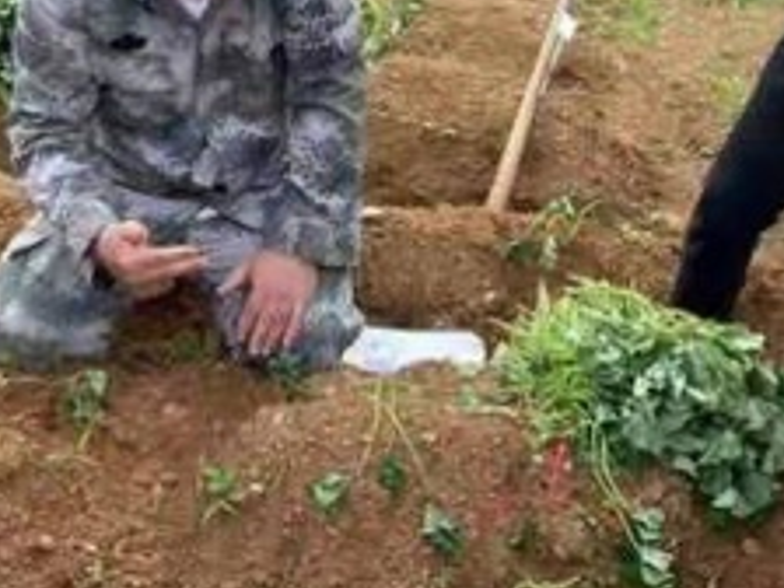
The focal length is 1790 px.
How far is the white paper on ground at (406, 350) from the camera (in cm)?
410.9
